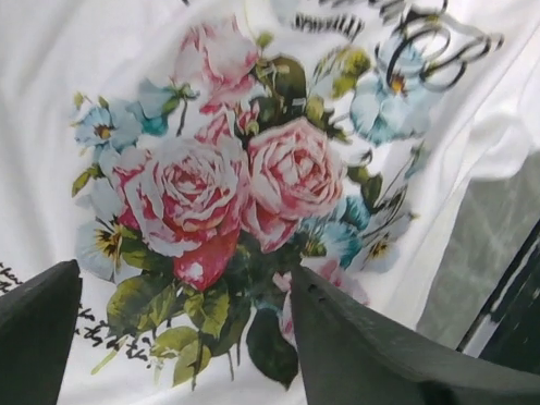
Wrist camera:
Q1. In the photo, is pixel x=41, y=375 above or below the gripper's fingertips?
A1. Pixel x=41, y=375 appears below the gripper's fingertips in the photo.

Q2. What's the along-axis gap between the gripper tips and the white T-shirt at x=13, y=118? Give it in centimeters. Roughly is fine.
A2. Approximately 12 centimeters.

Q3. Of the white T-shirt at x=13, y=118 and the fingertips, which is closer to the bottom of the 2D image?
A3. The fingertips are closer to the bottom edge than the white T-shirt at x=13, y=118.

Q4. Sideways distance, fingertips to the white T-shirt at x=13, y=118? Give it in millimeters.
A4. 97 millimeters left, more or less.

